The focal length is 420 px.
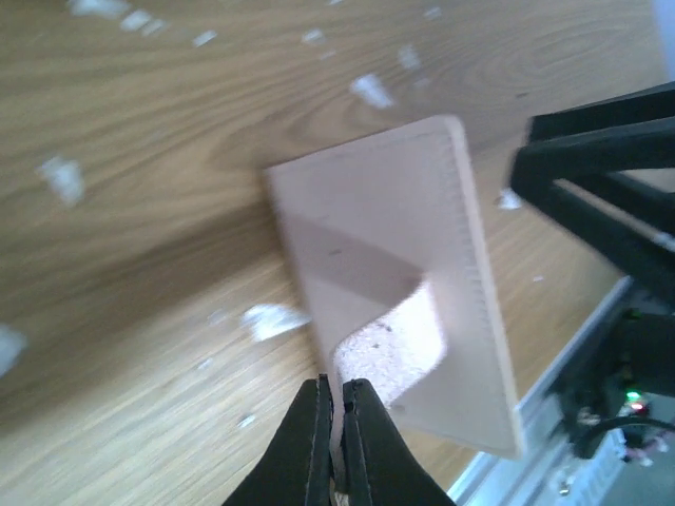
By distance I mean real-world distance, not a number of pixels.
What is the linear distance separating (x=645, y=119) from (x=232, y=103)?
0.147m

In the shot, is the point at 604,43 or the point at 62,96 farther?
the point at 604,43

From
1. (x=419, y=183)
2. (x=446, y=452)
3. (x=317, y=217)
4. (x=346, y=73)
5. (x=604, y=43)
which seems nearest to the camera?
(x=419, y=183)

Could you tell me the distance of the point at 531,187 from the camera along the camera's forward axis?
0.130 meters

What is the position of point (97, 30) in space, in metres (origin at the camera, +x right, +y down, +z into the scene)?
(-0.077, -0.074, 0.132)

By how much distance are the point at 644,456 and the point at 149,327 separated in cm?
42.8

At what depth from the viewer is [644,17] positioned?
402 millimetres

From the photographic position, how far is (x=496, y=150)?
256 millimetres

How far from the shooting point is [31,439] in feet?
0.395

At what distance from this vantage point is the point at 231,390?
0.155 meters

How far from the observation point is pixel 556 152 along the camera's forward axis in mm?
122

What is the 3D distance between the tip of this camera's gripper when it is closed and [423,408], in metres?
0.062

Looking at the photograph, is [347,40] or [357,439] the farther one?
[347,40]

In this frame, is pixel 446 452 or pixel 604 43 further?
pixel 604 43

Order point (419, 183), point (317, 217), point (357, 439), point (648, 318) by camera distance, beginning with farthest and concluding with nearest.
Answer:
point (648, 318), point (317, 217), point (419, 183), point (357, 439)

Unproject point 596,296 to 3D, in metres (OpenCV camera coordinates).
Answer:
(0.210, 0.032, 0.331)

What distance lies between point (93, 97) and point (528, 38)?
0.276 m

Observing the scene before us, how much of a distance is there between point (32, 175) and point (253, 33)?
97 mm

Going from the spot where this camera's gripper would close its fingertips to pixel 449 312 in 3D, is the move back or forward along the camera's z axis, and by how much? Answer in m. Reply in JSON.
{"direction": "forward", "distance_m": 0.027}

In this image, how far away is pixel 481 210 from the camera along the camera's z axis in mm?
246

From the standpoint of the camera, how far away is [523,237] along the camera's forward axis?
0.892 ft

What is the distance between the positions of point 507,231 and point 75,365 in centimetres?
23.7

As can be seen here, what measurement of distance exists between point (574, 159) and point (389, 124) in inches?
4.03

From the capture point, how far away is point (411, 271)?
0.126m

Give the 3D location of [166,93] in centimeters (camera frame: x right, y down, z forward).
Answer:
(-6.0, -5.8, 14.4)

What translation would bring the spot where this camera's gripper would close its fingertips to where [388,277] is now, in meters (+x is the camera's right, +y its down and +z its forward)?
(0.016, -0.028, 0.037)

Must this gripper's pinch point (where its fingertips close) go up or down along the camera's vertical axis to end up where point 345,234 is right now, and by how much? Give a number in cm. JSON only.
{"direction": "up", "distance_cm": 4.2}
